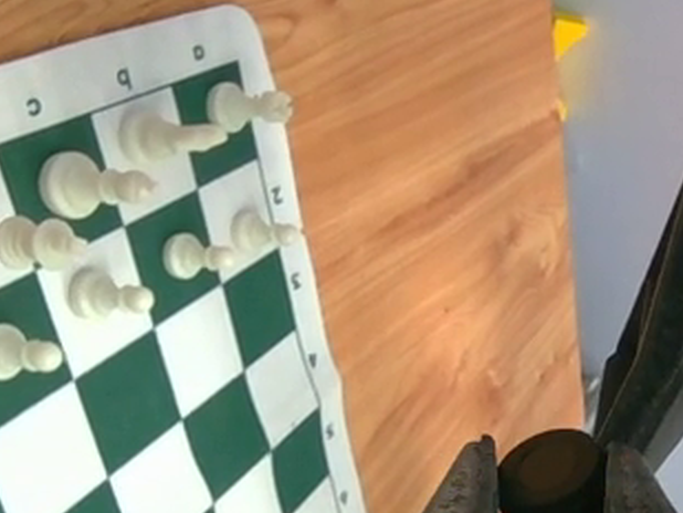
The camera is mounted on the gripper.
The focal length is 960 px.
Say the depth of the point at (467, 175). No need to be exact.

About 55cm.

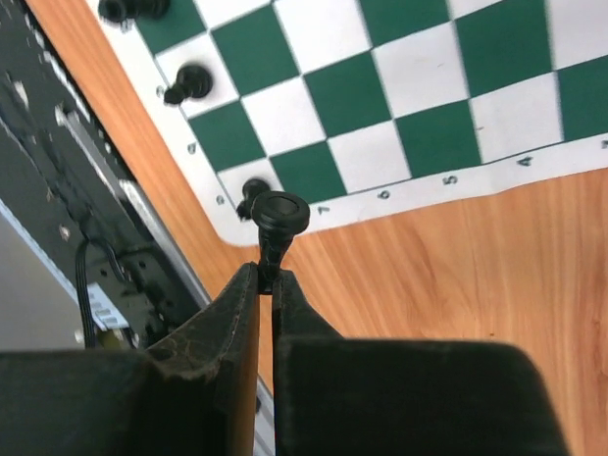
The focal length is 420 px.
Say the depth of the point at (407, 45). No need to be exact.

About 20cm.

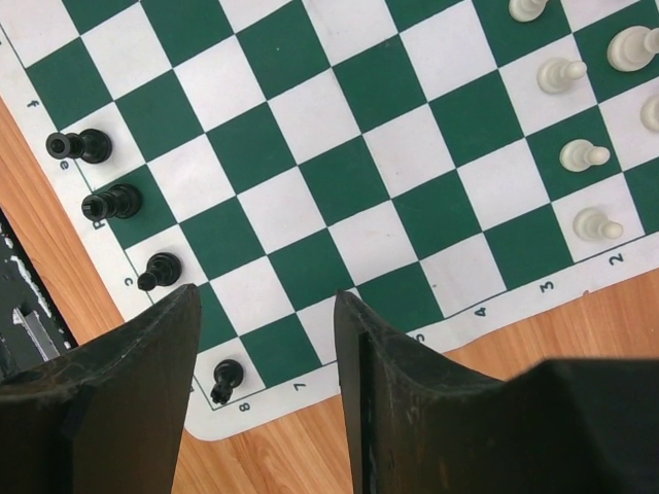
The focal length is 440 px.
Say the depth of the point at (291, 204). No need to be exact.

About 24cm.

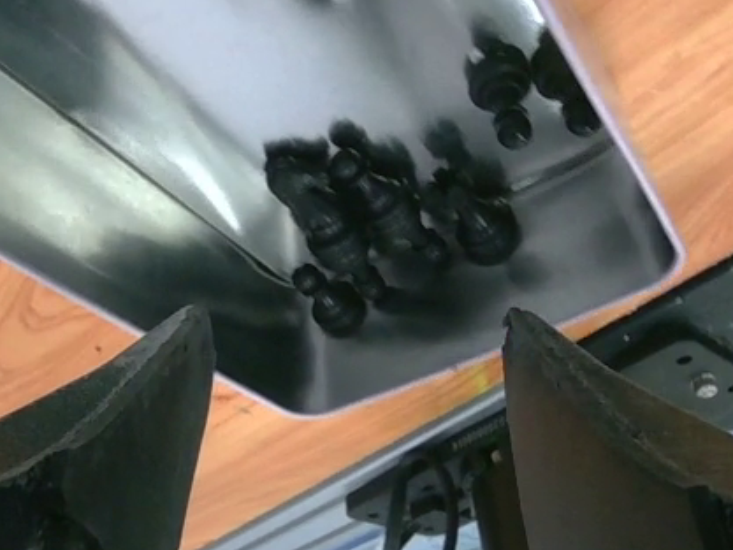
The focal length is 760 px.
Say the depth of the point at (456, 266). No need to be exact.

About 22cm.

